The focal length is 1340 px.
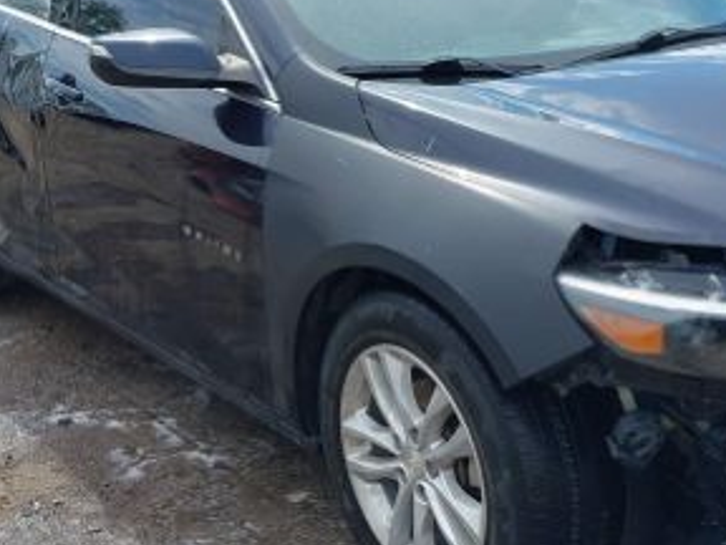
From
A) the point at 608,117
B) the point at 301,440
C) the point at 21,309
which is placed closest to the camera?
the point at 608,117

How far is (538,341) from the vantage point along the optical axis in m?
2.48

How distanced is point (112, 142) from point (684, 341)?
6.62ft

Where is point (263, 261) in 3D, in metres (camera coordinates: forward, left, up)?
(3.21, 0.24, 0.03)

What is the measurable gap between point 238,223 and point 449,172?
2.42 feet

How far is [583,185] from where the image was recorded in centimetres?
255

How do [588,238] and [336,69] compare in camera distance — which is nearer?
[588,238]

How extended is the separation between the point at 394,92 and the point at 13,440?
1.93 meters

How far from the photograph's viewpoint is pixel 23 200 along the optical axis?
450cm

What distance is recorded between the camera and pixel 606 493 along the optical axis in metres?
2.61

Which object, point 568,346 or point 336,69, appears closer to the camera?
point 568,346

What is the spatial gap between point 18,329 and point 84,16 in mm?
1579

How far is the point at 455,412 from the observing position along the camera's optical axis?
277 cm

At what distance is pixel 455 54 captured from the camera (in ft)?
10.6

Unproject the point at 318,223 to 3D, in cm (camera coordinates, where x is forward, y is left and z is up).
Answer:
(299, 10, 11)

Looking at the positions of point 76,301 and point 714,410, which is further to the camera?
point 76,301

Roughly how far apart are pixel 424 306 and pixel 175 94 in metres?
1.14

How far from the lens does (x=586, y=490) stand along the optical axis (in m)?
2.59

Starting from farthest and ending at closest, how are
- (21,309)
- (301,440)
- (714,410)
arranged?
(21,309), (301,440), (714,410)

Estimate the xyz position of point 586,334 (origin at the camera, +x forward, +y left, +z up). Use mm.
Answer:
(2410, -406, -112)

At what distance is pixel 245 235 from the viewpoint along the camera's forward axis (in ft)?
10.7

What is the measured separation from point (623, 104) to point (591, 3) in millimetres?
793

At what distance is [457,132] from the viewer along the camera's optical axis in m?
2.79
